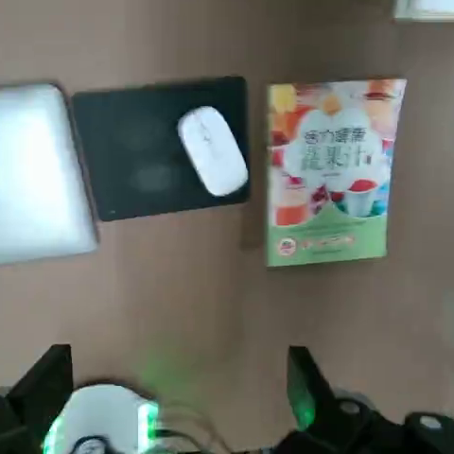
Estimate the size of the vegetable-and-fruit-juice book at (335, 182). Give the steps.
Physical size: about 24.3 cm
Opposite edges: (334, 260), (337, 82)
Size in the image = sqrt((337 - 334)^2 + (260 - 82)^2) = 178 px
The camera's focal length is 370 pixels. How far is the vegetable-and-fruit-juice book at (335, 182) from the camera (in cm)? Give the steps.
Depth = focal length * physical size / size in the image = 370 * 24.3 / 178 = 50.5 cm
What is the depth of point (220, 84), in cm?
43.7
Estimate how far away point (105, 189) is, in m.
0.468
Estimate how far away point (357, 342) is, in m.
0.663
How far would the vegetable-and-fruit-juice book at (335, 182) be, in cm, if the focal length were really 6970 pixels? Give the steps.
Depth = focal length * physical size / size in the image = 6970 * 24.3 / 178 = 951.5 cm
